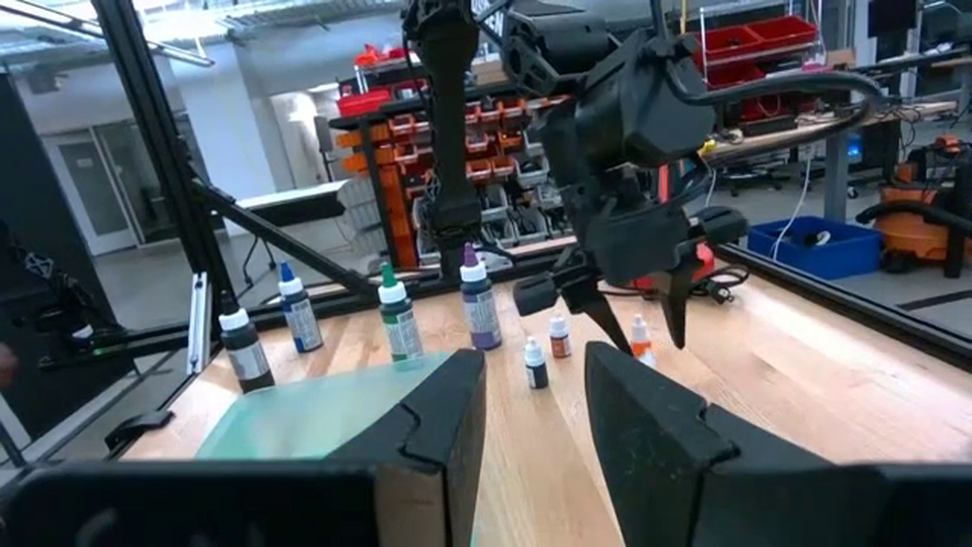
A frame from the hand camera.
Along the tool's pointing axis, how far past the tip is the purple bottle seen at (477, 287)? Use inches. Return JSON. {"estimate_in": 15.7}
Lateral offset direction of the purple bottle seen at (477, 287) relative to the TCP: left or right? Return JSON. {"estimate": "left"}
